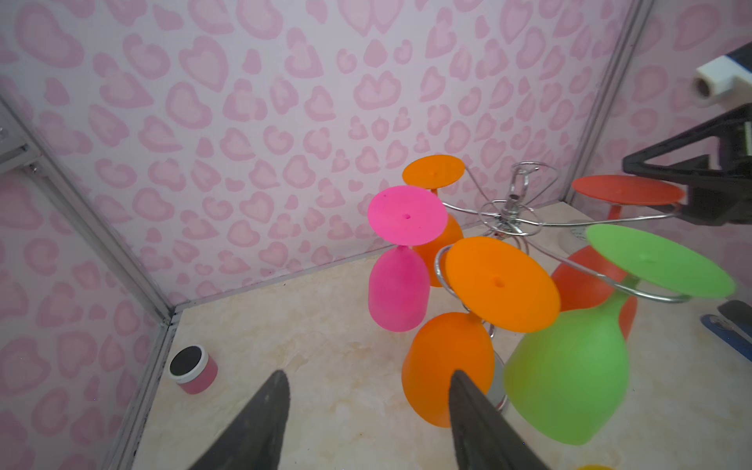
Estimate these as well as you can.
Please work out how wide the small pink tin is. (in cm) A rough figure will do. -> roughly 8 cm
